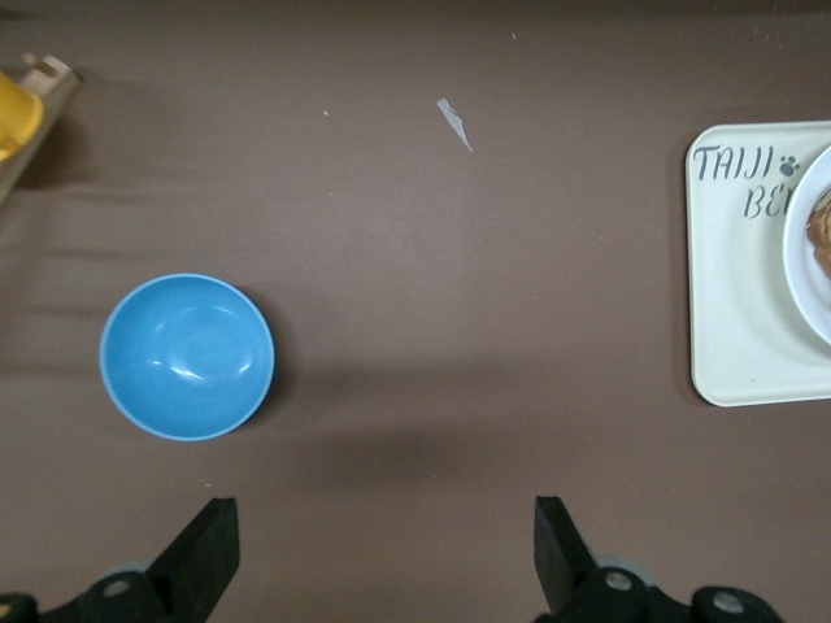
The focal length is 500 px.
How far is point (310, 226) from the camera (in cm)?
45.2
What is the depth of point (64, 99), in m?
0.426
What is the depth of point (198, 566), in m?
0.123
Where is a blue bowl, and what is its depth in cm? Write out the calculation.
Pixel: (186, 340)
Endpoints: (187, 274), (187, 440)
Span in the image = 440 - 274 = 166 px
Actual span: about 13.6 cm
Depth = focal length * actual span / span in the image = 500 * 13.6 / 166 = 41.0 cm
